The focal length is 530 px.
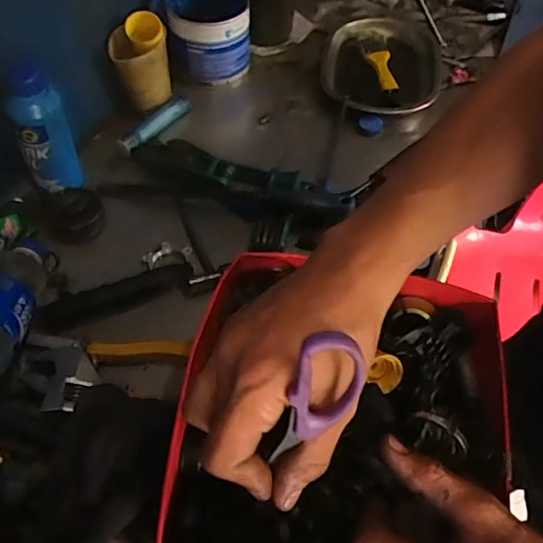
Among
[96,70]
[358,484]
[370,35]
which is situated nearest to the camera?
[358,484]

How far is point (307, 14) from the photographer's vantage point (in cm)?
80.5

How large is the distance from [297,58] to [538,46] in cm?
46.3

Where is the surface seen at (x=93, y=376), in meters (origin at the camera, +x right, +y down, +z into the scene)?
(-0.146, 0.086, 0.441)

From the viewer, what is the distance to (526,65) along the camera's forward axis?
0.33 m

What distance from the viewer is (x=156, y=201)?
579 mm

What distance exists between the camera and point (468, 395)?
1.213ft

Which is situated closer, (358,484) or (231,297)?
(358,484)

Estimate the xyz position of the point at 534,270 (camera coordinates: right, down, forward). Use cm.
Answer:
(54.5, -0.2, 107.3)

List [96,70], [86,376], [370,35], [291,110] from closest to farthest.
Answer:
[86,376]
[96,70]
[291,110]
[370,35]

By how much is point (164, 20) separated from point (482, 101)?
43.9 centimetres

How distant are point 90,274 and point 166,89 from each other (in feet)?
0.83

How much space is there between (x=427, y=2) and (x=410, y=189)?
65.8cm

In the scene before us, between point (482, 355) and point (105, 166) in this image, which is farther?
point (105, 166)

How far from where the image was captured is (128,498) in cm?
33.9

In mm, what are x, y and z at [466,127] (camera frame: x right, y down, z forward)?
(124, -91, 329)

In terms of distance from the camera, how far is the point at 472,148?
0.32m

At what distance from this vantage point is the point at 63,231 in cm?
54.2

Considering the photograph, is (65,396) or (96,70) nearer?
(65,396)

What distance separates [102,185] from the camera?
1.917 feet

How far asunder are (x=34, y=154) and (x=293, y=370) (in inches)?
14.87

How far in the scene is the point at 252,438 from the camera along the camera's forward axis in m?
0.26

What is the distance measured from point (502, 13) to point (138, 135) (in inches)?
22.96
